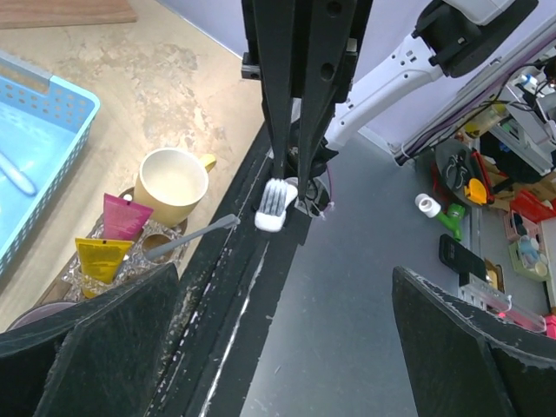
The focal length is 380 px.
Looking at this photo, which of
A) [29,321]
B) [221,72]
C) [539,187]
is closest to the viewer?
[29,321]

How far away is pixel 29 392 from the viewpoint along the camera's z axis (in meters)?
0.069

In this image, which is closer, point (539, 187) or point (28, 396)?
point (28, 396)

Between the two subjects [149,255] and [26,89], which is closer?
[149,255]

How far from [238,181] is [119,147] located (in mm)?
196

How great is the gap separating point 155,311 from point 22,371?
5.9 cm

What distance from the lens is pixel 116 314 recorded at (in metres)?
0.100

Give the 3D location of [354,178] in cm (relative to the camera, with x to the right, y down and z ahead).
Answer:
(16.9, -6.5, 81.0)

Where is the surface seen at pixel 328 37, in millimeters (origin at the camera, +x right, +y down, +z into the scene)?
(27, -90, 195)

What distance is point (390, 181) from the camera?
0.861 meters

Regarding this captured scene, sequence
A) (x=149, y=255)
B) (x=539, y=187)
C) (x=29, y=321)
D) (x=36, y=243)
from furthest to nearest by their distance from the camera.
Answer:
(x=539, y=187)
(x=36, y=243)
(x=149, y=255)
(x=29, y=321)

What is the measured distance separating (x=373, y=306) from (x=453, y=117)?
1.451 feet

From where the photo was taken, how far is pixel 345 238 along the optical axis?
0.715 meters

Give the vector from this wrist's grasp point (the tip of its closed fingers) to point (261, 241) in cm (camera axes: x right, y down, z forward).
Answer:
(-2.9, 3.0, 47.5)

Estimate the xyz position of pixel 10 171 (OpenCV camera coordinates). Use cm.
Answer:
(-33.9, -4.7, 49.5)

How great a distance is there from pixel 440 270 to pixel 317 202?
33.0 centimetres

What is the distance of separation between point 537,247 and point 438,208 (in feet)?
6.891

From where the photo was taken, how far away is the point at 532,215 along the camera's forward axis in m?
2.653

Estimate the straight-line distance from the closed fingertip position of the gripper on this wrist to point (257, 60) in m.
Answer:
0.166

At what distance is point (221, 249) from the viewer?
0.596 meters

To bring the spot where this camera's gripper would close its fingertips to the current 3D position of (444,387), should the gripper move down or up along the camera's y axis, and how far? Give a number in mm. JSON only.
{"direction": "down", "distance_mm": 20}

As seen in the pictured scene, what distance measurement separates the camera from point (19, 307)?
441 mm

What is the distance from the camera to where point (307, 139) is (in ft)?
0.736

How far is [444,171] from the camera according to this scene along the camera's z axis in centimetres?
86.6

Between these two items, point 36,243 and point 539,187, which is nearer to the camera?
point 36,243

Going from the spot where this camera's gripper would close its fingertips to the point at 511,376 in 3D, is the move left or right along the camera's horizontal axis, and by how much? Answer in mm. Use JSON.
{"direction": "right", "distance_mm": 38}

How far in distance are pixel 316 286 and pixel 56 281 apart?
37.5 cm
